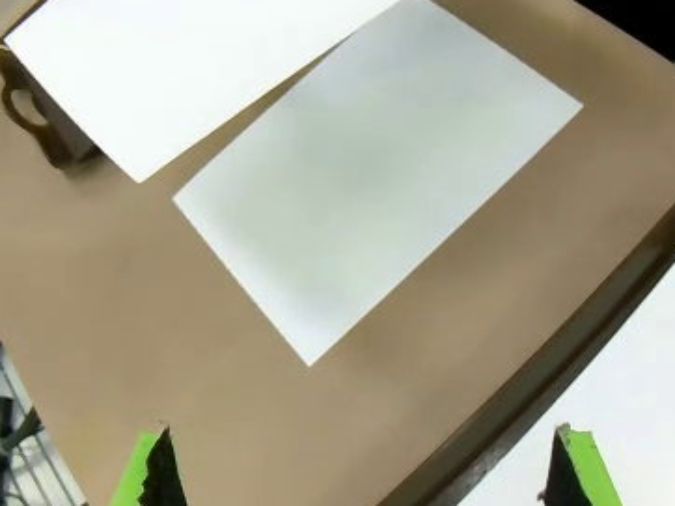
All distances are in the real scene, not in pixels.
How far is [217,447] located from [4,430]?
38.7 cm

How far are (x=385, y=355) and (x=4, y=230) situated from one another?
1.416 feet

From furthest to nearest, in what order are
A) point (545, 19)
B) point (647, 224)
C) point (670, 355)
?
1. point (545, 19)
2. point (647, 224)
3. point (670, 355)

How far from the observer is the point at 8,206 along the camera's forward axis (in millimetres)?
661

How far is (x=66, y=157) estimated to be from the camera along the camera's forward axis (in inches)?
25.27

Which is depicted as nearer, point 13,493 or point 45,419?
point 45,419

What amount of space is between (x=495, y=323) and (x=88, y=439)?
1.133 feet

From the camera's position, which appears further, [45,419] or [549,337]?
[45,419]

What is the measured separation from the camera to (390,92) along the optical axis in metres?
0.562

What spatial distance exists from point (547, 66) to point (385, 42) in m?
0.148

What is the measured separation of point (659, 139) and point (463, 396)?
248 mm

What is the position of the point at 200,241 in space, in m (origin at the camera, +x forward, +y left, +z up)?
(0.564, 0.117, 0.009)

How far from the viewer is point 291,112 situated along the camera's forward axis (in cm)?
58.5

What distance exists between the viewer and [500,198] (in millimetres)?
496

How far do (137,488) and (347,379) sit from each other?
370 millimetres

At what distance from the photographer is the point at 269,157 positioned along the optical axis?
57.3 centimetres

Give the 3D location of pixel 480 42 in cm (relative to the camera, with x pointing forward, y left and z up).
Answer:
(55.5, -12.3, 18.3)

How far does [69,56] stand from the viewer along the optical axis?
382 millimetres

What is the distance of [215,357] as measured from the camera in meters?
0.519

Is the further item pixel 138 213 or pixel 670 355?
pixel 138 213

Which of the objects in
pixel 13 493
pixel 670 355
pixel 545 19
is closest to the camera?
pixel 670 355

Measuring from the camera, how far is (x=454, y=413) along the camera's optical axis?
44.9cm

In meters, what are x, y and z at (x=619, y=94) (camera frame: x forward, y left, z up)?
(0.496, -0.226, 0.127)
